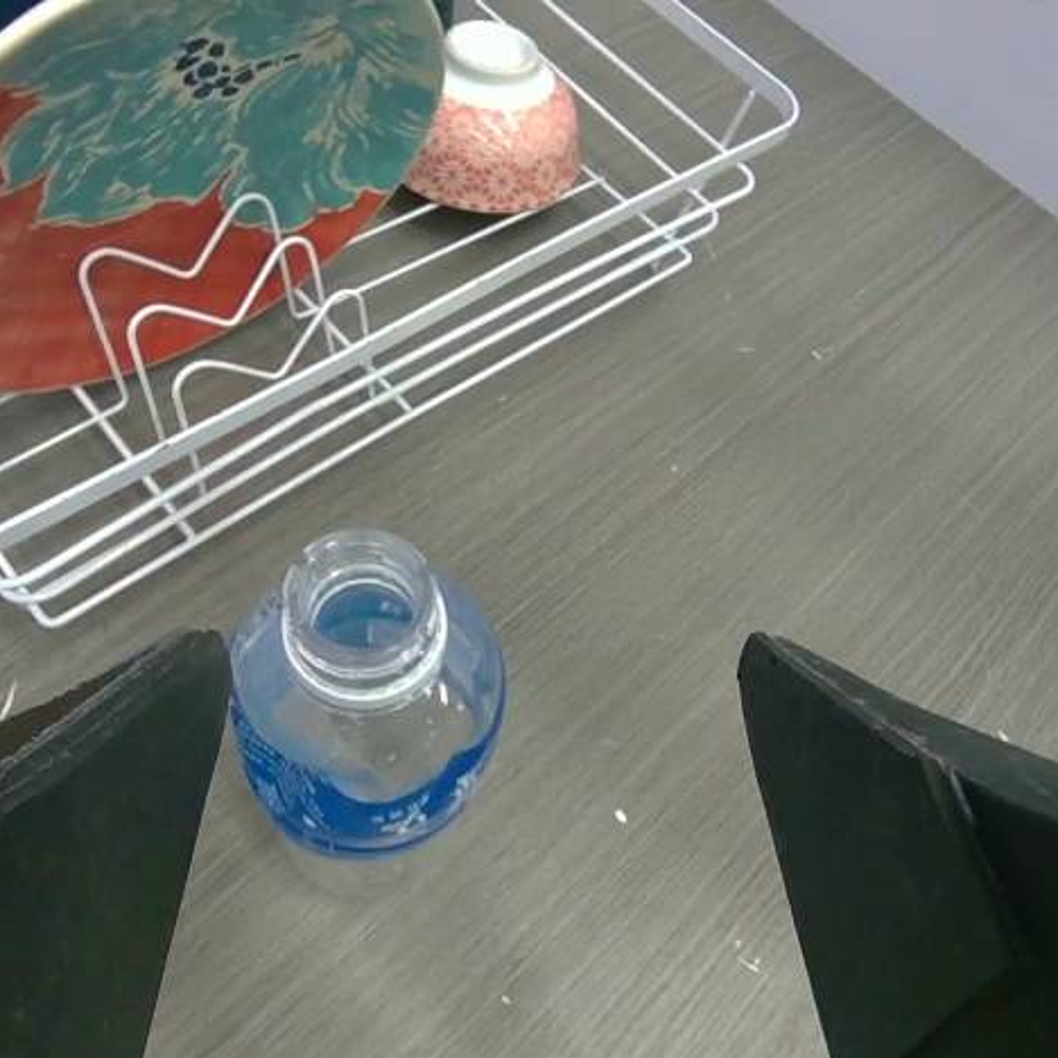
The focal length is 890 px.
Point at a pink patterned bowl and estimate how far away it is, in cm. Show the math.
Pixel: (498, 152)
Edges: (482, 210), (530, 41)
Apparent span = √((530 − 482)² + (210 − 41)²) = 176 px
True span ≈ 9.1 cm
Distance = focal length × true span / apparent span = 890 × 9.1 / 176 = 46.0 cm
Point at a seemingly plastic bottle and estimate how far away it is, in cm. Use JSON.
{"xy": [369, 688], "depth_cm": 18.7}
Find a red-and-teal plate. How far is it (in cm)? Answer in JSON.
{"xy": [111, 123], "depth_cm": 27.4}
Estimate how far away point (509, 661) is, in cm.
37.5
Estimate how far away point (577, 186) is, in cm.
51.3
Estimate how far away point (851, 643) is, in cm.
40.7
